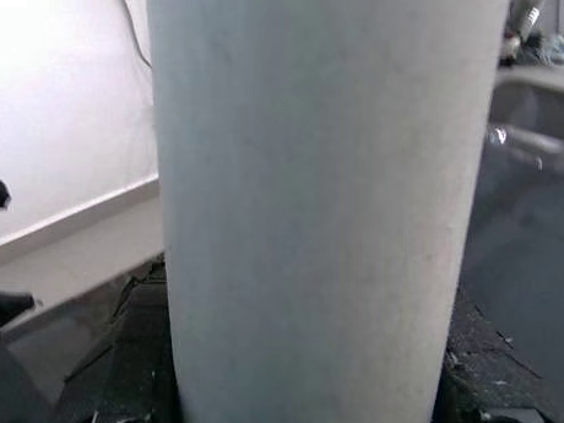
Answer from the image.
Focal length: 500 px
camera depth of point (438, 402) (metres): 0.065
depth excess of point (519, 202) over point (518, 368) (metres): 0.406
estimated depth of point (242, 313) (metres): 0.052
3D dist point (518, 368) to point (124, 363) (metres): 0.050
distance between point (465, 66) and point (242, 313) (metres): 0.035
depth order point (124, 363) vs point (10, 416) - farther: point (10, 416)
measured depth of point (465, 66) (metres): 0.054
